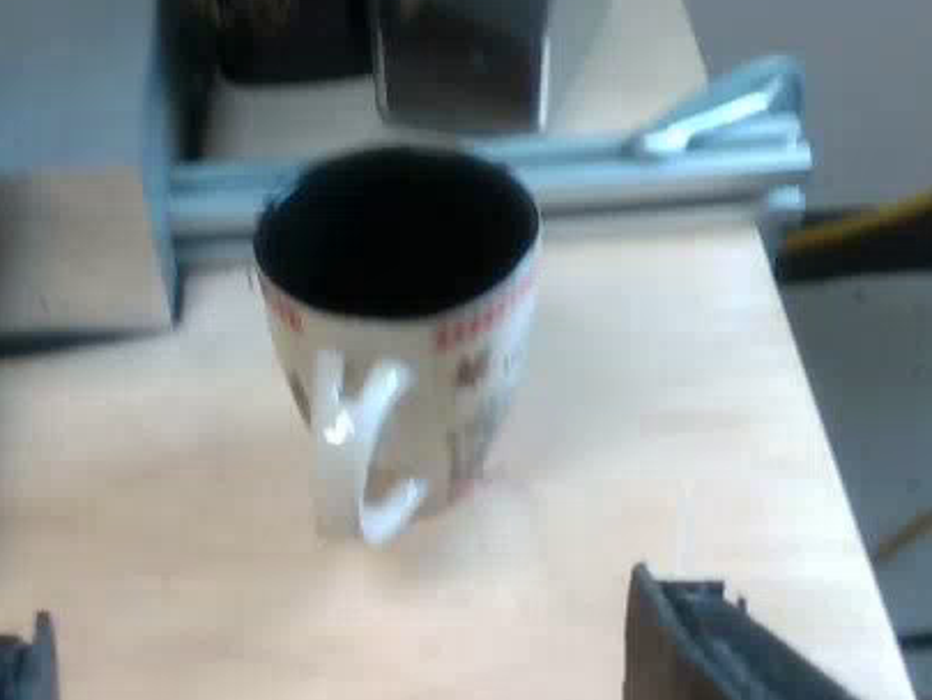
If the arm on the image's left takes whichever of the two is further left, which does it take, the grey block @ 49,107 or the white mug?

the grey block

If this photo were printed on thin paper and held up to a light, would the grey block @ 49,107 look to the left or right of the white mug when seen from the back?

right

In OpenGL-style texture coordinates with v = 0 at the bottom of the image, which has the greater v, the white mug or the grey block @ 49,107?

the grey block

